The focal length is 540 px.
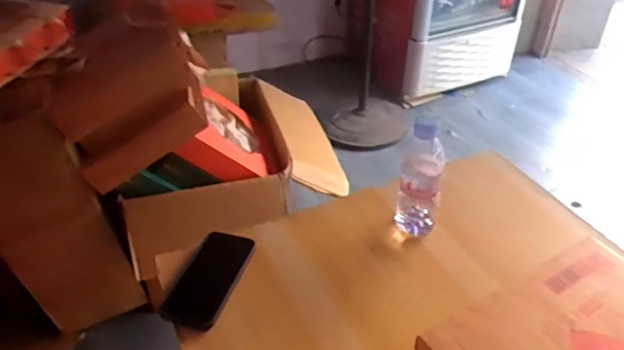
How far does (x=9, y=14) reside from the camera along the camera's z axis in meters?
1.418

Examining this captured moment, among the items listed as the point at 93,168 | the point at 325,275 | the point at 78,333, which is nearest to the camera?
the point at 325,275

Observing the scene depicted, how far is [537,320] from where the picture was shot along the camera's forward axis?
57.7cm

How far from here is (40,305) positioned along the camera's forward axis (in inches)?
55.15

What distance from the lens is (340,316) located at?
2.316 ft

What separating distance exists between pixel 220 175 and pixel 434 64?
143.1 centimetres

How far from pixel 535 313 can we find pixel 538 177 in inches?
68.08

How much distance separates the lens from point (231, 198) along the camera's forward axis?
138.0 cm

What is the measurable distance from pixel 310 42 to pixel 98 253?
6.057 ft

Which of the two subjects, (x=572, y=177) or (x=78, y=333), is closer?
(x=78, y=333)

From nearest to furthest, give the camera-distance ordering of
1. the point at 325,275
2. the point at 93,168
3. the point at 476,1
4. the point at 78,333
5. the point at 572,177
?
the point at 325,275 → the point at 93,168 → the point at 78,333 → the point at 572,177 → the point at 476,1

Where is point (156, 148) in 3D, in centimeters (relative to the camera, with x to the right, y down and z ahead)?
(-34.9, -5.8, 120.5)

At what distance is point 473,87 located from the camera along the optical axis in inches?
106.46

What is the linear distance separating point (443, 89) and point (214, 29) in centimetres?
110.6

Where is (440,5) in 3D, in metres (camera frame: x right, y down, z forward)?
(0.564, -0.743, 2.360)

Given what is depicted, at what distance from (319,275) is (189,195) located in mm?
709

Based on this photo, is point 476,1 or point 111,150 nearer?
point 111,150

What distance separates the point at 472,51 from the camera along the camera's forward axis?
2.601 m

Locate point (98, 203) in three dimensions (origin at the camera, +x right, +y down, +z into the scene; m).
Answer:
(-0.516, 0.068, 1.301)

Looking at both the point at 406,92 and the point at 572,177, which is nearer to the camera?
the point at 572,177

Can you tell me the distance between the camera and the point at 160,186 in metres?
1.324

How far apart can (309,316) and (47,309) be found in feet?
3.303

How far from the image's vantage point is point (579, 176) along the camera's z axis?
2210 mm
